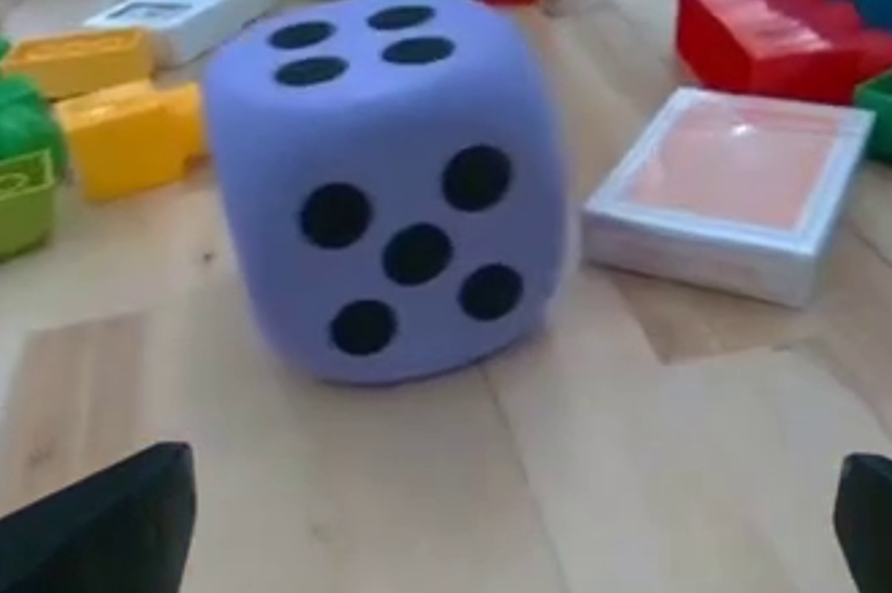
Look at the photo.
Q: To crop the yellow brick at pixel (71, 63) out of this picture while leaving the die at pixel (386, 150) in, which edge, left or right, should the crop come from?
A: Left
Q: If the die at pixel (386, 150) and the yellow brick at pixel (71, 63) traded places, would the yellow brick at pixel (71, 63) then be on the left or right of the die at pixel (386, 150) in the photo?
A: Right
